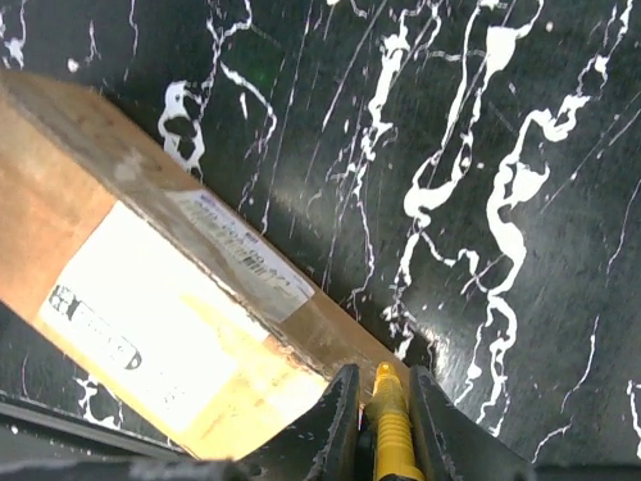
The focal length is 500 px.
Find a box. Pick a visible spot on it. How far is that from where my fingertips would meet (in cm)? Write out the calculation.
Where the fingertips would meet: pixel (383, 377), depth ≈ 14.9 cm
Box: pixel (104, 243), depth ≈ 19.1 cm
Forward = object depth - fingertip depth = 19.1 - 14.9 = 4.2 cm
Right of the fingertips ≈ -10.8 cm
Down from the fingertips ≈ -4.6 cm
Straight-line distance = √(forward² + right² + down²) = √(4.2² + (-10.8)² + (-4.6)²) = 12.5 cm
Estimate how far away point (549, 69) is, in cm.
22.6
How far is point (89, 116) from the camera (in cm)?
21.9
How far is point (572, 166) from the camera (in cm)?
23.5
